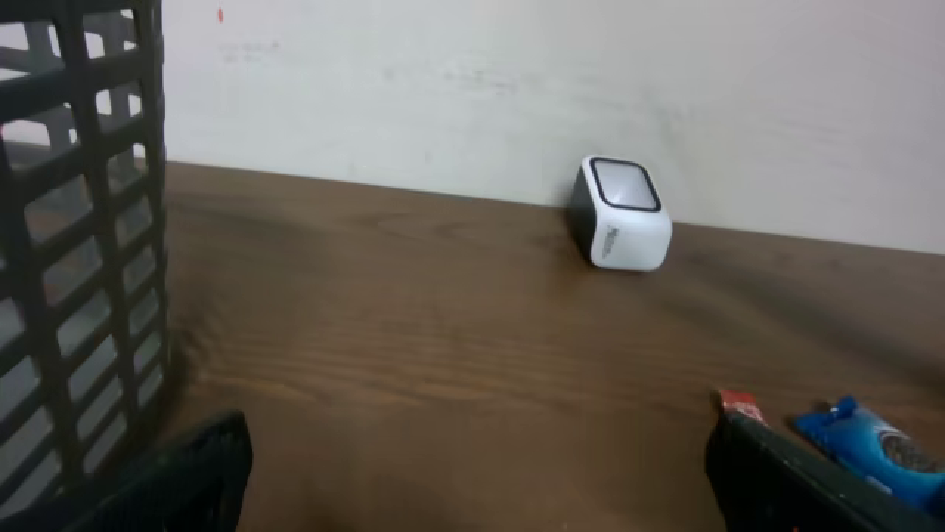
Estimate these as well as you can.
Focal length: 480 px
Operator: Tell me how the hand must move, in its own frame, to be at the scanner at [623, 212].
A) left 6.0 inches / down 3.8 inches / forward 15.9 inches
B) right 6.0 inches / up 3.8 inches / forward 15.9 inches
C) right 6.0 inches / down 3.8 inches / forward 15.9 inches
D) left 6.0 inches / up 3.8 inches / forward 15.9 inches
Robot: C
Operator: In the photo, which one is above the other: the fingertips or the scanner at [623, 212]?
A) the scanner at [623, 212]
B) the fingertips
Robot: A
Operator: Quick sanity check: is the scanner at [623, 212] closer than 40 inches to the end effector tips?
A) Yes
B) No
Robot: A
